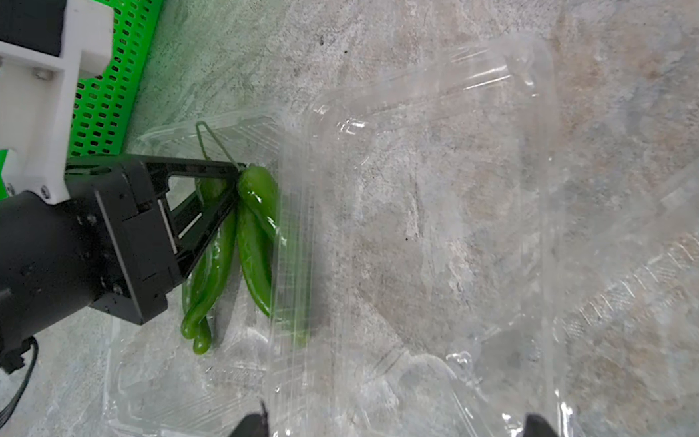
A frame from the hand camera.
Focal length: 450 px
Operator: Say the depth of the spot at (211, 310). Answer in centimetres. Roughly is fine.
Robot: 33 cm
Operator: Give the depth of the spot at (348, 34) relative to the camera. Answer in centimetres. Roughly is fine.
Robot: 30 cm
Operator: Which is farther out, the spot at (240, 349) or the spot at (80, 352)?
Robot: the spot at (80, 352)
Operator: Would the spot at (675, 434) be more than 50 cm from the camera in this shot? Yes or no?
Robot: no
Operator: Length of the straight line joining the spot at (675, 434) and the spot at (80, 352) (centimetres)? Roughly is fine.
Robot: 42 cm
Operator: Say how far the spot at (380, 98) is from the spot at (500, 148). Answer in centimetres. Roughly is fine.
Robot: 9 cm
Operator: Depth of the spot at (500, 148) from the viewer (centimetres)? Roughly is fine.
Robot: 24 cm
Operator: I'd like to know the distance between the spot at (211, 310) and the spot at (240, 349). Answer in centimetres. Roughly is fine.
Robot: 4 cm
